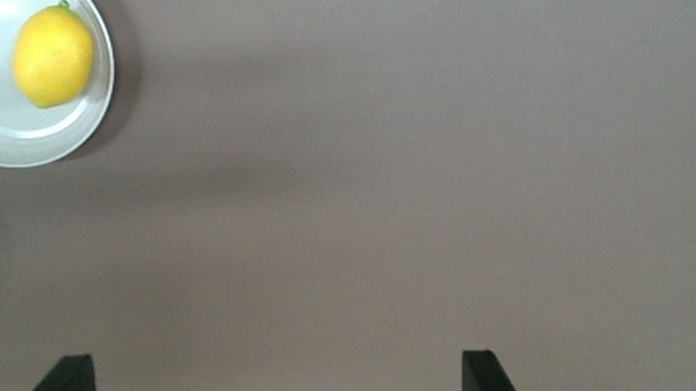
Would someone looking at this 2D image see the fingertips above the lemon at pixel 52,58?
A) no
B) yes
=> A) no
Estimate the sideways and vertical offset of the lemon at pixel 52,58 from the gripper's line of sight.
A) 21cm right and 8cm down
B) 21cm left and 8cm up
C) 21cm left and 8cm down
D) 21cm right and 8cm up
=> B) 21cm left and 8cm up
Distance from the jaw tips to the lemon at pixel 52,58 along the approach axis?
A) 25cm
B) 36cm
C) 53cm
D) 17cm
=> B) 36cm
